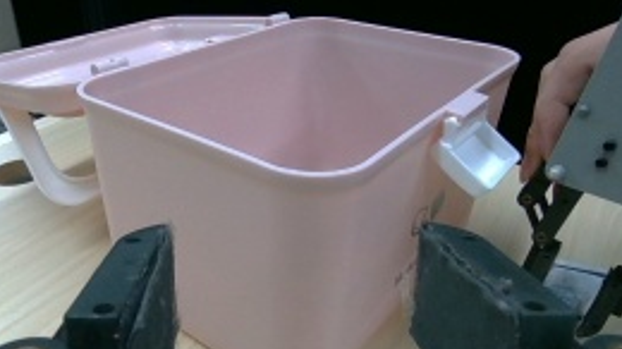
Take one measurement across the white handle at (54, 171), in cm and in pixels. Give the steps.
True size ≈ 6.5 cm
Edge pixels: (6, 126), (84, 199)
Apparent size = sqrt((84 - 6)^2 + (199 - 126)^2) = 107 px
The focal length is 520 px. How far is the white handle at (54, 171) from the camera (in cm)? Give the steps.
Depth = focal length * true size / apparent size = 520 * 6.5 / 107 = 31.6 cm
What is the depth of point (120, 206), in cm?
26.6
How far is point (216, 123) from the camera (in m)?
0.345
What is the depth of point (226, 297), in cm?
24.0
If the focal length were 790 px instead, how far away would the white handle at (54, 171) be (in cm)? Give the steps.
Depth = focal length * true size / apparent size = 790 * 6.5 / 107 = 48.0 cm
